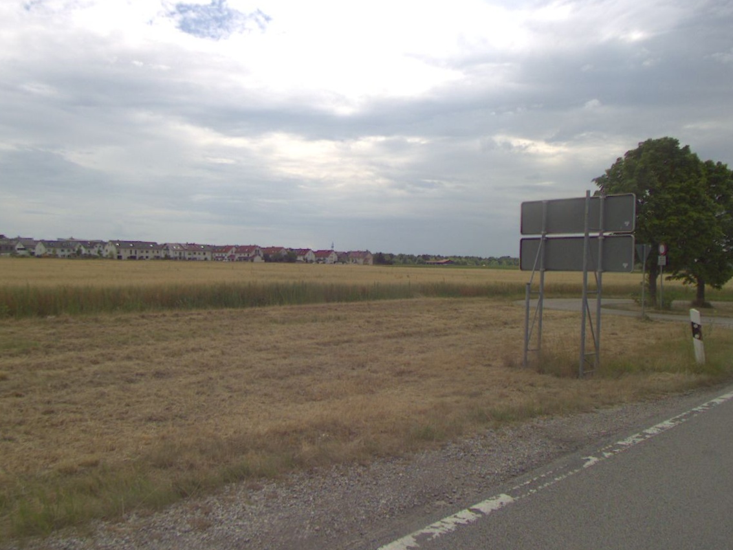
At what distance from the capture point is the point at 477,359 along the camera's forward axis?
1199 cm

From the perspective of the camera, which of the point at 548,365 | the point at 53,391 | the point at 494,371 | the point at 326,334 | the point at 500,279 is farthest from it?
the point at 500,279

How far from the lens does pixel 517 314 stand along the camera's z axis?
2304 centimetres

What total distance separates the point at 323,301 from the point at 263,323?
8.97 meters

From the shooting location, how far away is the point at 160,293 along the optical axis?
21901mm

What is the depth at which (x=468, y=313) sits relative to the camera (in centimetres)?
2256

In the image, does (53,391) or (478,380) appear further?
(478,380)

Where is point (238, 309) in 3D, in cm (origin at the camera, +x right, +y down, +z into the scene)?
(-430, 111, 2117)

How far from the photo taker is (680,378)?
9.49m

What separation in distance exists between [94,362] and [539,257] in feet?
26.2

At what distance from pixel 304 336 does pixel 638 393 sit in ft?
25.2

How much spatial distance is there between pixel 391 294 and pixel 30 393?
24893 millimetres

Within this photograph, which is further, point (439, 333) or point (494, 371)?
point (439, 333)

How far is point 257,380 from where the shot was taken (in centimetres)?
932

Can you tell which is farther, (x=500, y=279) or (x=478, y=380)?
(x=500, y=279)

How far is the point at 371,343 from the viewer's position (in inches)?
546

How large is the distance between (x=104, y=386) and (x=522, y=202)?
26.0ft

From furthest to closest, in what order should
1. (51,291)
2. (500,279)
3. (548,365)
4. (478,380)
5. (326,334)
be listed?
(500,279)
(51,291)
(326,334)
(548,365)
(478,380)

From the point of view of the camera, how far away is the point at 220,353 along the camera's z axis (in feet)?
37.1

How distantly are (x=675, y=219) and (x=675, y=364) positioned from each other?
936 inches

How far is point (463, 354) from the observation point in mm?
12697

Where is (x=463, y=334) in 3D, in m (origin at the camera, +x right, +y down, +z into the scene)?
(2.42, 1.44, 16.51)

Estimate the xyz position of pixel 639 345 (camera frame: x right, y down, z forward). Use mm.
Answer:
(5624, 1420, 13873)
